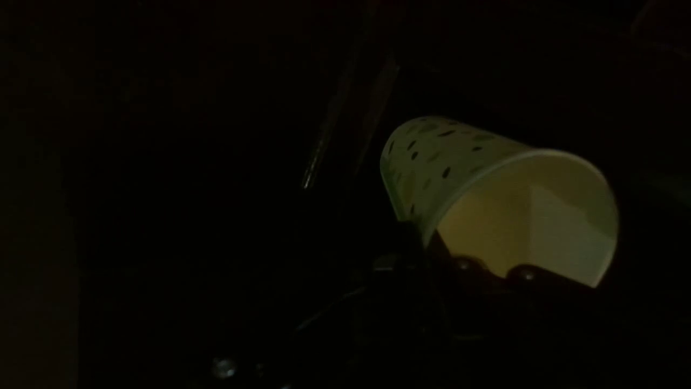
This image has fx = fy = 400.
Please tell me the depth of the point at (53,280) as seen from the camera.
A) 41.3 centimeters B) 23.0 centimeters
B
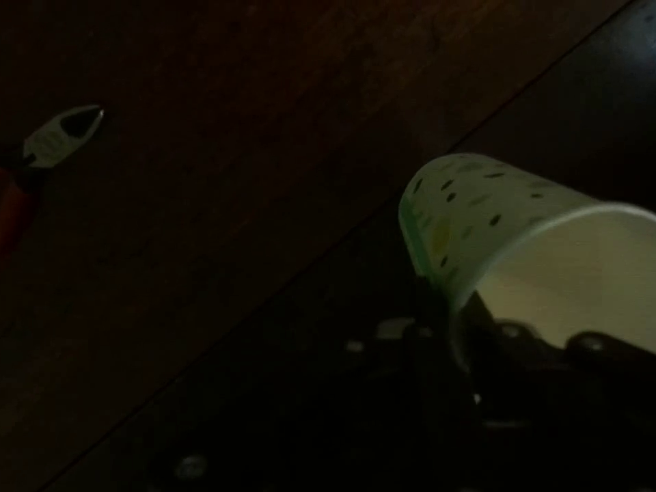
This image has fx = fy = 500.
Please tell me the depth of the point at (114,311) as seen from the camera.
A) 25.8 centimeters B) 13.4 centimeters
A
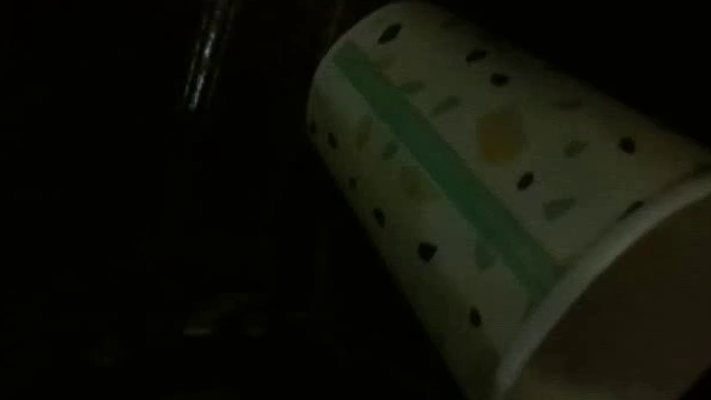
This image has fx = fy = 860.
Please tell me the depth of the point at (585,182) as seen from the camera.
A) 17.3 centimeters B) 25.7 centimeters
A
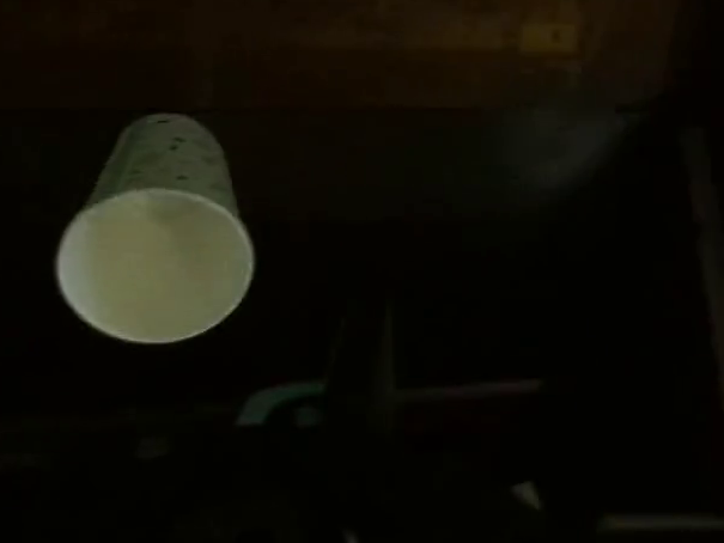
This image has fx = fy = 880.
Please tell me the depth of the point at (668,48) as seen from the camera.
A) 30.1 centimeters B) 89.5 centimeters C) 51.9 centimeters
C
